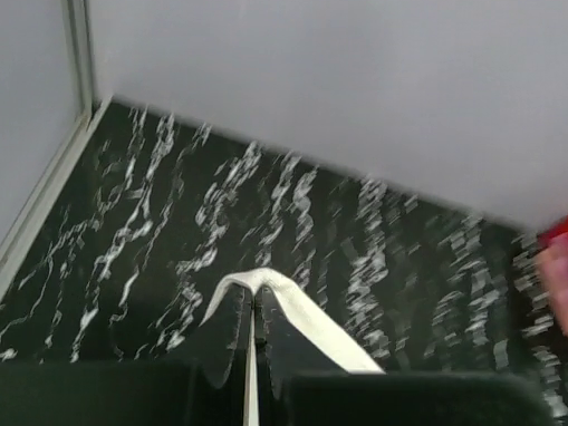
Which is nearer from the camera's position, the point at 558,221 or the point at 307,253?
the point at 307,253

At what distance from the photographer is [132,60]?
70.6 centimetres

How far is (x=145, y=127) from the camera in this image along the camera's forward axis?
0.75m

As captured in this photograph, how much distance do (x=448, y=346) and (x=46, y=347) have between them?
1.942ft

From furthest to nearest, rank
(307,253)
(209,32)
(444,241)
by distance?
(444,241)
(307,253)
(209,32)

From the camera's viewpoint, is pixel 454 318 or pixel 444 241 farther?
pixel 444 241

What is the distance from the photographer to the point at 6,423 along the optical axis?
2.9 cm

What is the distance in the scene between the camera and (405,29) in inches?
23.64

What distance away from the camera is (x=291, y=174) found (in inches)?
31.29

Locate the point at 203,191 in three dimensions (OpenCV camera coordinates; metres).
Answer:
(-0.134, -0.035, 0.718)

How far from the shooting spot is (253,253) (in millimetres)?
683

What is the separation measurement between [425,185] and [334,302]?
0.32 m

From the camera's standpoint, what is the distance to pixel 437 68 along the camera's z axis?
641mm

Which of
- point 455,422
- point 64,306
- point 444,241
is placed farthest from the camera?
point 444,241

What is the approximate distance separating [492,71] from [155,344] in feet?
1.96

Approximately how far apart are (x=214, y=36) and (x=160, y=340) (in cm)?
44.3

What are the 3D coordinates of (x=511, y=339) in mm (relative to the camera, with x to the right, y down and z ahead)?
(387, 216, 745)

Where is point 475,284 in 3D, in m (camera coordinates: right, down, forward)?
(0.341, 0.129, 0.785)

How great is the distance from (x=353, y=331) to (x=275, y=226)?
20.8cm

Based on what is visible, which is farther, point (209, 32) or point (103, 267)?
point (209, 32)

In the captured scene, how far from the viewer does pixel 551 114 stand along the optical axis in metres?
0.68

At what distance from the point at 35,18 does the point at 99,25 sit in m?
0.13

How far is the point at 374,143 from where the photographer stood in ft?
2.56
